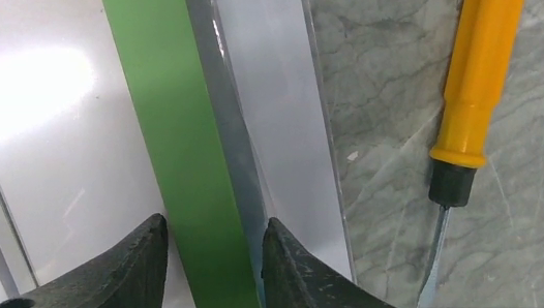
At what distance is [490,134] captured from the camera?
18.3 centimetres

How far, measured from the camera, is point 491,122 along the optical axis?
182 mm

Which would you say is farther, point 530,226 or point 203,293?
point 530,226

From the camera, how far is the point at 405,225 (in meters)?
0.182

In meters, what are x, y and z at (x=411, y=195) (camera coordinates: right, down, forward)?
(0.054, 0.017, 0.180)

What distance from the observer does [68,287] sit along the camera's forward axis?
8.1 cm

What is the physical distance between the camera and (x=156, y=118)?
0.121 m

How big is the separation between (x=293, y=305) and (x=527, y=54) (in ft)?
0.497

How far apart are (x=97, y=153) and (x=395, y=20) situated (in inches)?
4.40

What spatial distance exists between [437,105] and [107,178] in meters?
0.123

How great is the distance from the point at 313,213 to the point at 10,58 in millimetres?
114

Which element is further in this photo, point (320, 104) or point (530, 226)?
point (530, 226)

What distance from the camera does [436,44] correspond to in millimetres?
168

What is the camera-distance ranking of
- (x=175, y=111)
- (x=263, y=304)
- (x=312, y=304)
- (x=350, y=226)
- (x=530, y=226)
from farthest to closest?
1. (x=530, y=226)
2. (x=350, y=226)
3. (x=263, y=304)
4. (x=175, y=111)
5. (x=312, y=304)

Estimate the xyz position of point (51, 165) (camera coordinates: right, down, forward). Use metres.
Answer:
(-0.071, 0.004, 0.138)

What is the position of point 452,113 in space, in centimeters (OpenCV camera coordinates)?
(6.4, -1.4, 16.5)

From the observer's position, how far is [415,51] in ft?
0.546

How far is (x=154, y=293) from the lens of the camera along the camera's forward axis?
0.117 metres

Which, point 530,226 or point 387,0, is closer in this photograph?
point 387,0

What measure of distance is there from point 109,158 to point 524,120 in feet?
0.524

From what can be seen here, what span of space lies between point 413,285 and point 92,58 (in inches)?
6.01

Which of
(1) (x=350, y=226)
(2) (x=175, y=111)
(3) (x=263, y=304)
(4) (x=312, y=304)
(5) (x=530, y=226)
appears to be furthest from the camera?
(5) (x=530, y=226)

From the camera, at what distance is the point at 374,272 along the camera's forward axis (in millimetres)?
184
